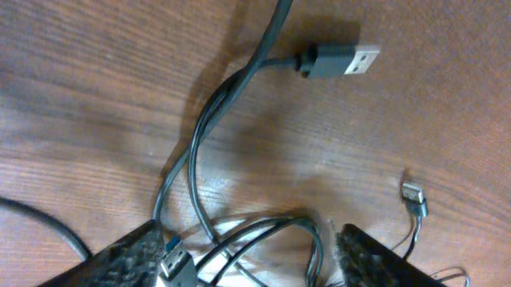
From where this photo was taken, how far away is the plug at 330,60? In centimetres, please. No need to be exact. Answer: 10 cm
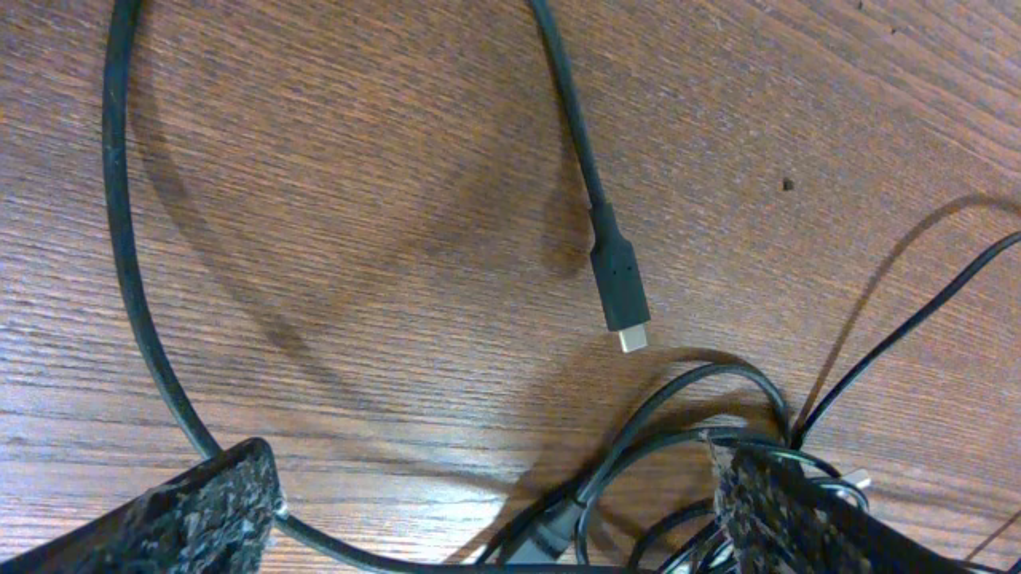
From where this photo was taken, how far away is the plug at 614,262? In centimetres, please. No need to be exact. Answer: 15 cm
